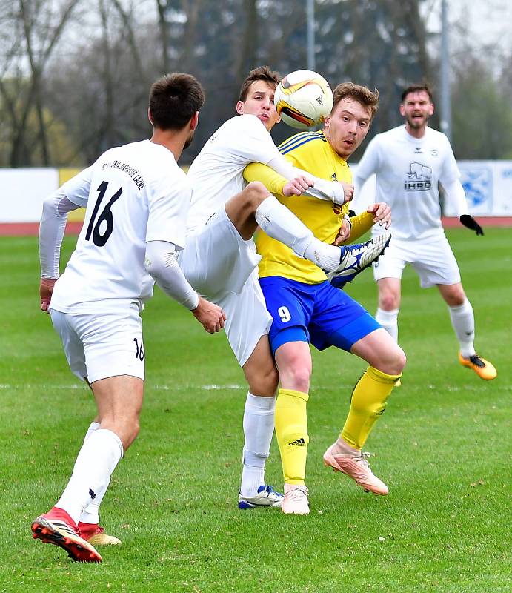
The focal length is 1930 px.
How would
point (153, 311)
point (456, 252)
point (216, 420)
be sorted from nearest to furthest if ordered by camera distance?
point (216, 420)
point (153, 311)
point (456, 252)

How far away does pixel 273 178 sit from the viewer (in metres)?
9.39

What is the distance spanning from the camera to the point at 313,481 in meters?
10.7

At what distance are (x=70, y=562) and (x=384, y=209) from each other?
2.85 metres

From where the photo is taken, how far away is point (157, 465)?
37.0 ft

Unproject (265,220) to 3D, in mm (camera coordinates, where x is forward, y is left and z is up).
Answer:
(8922, -45, 351)

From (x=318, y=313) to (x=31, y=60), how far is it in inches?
2728

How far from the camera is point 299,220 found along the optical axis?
919 cm

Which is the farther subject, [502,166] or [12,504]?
[502,166]

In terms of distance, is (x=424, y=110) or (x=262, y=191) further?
(x=424, y=110)

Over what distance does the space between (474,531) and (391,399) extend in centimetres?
625

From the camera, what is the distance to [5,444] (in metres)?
12.4

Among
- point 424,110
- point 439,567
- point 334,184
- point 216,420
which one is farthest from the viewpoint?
point 424,110

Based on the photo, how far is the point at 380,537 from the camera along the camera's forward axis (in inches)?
337

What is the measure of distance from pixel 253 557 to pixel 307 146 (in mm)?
2838

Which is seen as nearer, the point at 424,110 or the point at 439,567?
the point at 439,567

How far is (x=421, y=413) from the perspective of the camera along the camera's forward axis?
45.5ft

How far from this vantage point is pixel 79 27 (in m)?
78.7

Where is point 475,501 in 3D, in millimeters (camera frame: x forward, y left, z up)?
(9633, -1094, -1022)

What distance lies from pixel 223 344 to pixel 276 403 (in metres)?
10.8

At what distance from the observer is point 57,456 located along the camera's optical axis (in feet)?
38.5

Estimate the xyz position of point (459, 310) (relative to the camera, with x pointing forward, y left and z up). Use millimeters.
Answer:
(16922, -1786, -127)

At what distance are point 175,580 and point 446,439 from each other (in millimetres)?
5100
